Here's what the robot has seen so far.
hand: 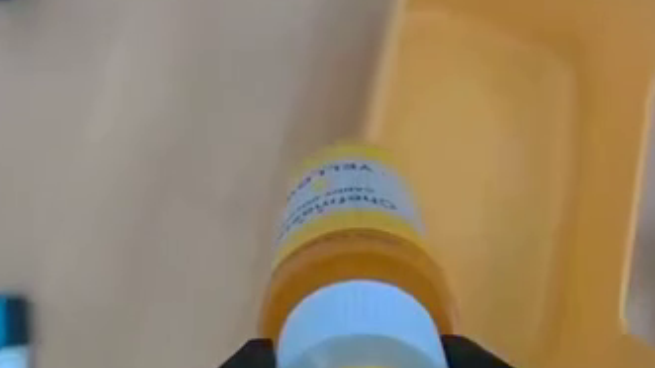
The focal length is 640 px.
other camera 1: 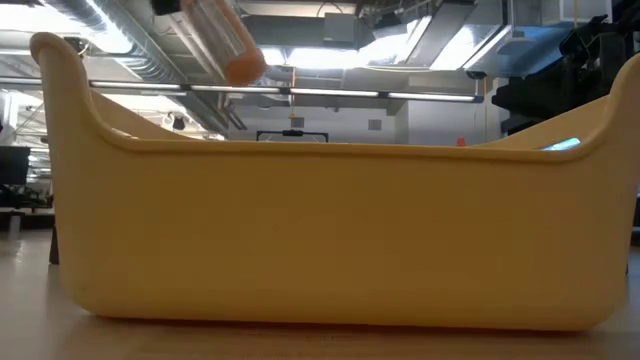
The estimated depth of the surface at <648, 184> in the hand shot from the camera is 15.3 inches.
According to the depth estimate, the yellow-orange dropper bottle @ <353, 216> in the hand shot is 4.9 inches from the camera.
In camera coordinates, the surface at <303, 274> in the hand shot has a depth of 4.4 inches.
